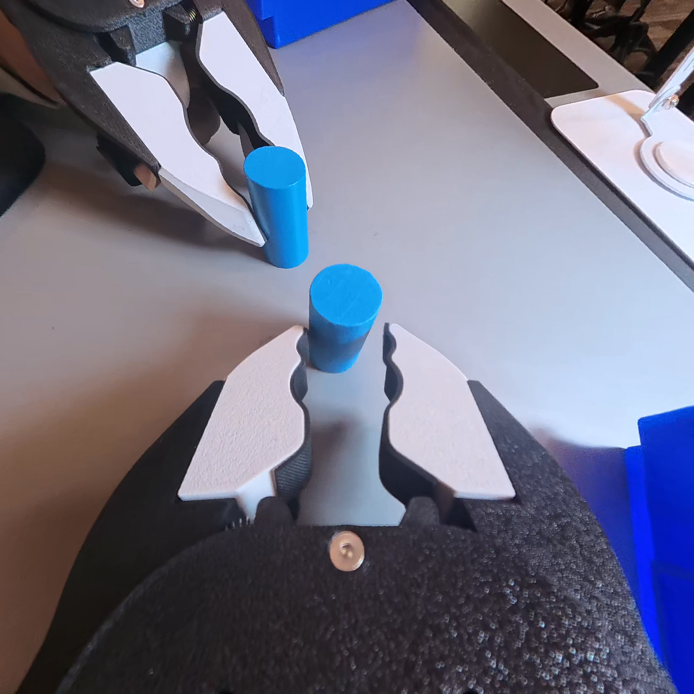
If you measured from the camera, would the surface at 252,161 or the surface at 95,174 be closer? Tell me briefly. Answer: The surface at 252,161, by the look of it.
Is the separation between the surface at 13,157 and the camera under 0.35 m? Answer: Yes.
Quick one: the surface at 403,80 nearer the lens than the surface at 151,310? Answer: No.
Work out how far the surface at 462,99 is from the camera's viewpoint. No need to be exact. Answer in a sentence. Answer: The camera is 0.29 m from the surface at 462,99.
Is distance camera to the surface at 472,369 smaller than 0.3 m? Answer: Yes.
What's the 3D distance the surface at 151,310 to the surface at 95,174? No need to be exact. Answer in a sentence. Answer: It's about 0.12 m.
